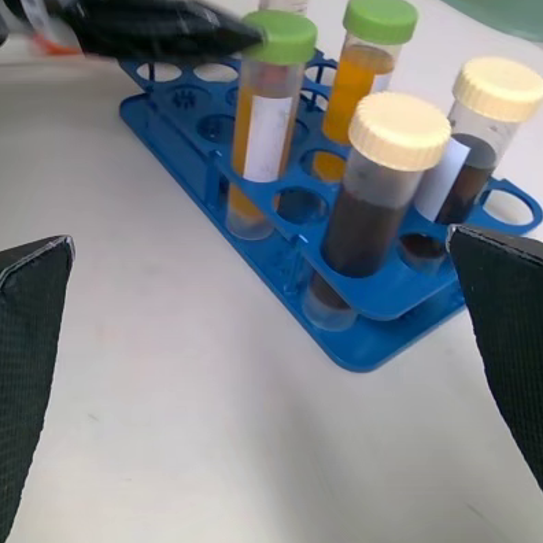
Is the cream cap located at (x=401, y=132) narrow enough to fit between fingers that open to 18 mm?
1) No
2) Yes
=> 1) No
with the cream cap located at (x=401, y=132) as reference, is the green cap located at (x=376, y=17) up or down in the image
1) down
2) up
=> 2) up
